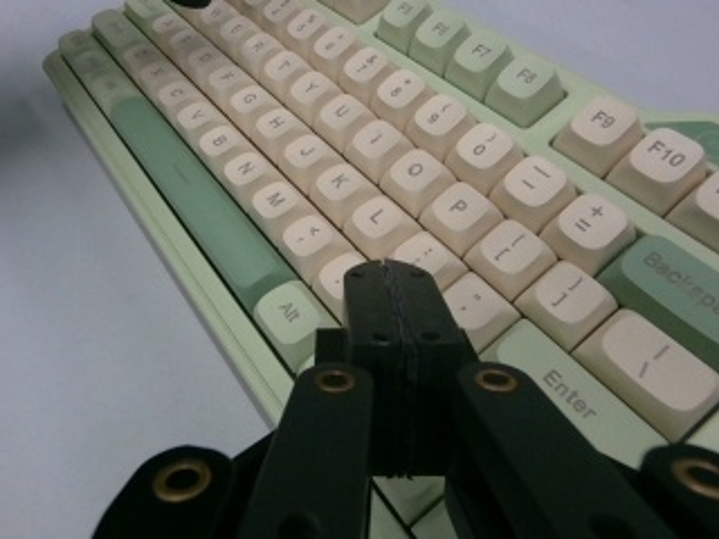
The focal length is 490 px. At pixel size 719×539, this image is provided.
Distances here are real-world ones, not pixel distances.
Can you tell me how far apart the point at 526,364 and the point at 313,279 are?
61 mm

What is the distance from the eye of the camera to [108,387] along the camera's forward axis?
16.2 cm

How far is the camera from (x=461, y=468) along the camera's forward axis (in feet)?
0.225

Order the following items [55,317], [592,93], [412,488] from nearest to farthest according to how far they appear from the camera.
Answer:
[412,488], [592,93], [55,317]

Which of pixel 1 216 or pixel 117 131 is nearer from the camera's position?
pixel 117 131

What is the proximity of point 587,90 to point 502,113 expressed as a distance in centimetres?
2.7

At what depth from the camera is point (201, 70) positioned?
0.195 m

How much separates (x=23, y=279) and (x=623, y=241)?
214mm

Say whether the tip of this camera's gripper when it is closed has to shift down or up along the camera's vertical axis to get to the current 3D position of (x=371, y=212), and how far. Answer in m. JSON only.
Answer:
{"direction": "up", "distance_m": 0.023}

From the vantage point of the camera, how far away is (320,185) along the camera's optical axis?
0.154m

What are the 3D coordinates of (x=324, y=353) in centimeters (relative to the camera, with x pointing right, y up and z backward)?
(-0.6, -1.5, -8.5)

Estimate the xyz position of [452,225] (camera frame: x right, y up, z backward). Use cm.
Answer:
(2.6, 1.2, -13.9)

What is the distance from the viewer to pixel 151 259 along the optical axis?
0.187m

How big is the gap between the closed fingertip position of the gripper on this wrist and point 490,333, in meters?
0.030

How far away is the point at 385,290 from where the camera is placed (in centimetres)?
9.3

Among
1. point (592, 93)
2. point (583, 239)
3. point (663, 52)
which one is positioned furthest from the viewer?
point (663, 52)

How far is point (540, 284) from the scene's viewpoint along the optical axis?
0.125 meters

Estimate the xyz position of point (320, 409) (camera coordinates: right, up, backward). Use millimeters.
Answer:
(-5, -18, -64)

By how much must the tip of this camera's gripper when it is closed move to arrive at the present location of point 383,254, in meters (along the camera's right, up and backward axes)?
(0.002, 0.011, -0.027)

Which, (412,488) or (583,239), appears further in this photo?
(583,239)

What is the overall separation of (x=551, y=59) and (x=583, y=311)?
0.451 feet

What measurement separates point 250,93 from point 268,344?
100mm

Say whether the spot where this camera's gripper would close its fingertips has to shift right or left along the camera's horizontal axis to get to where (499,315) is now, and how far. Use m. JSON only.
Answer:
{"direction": "right", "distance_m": 0.030}

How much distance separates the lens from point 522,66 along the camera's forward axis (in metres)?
0.155

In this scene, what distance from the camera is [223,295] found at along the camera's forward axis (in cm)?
14.6

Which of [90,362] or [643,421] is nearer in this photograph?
[643,421]

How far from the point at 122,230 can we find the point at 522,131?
0.157m
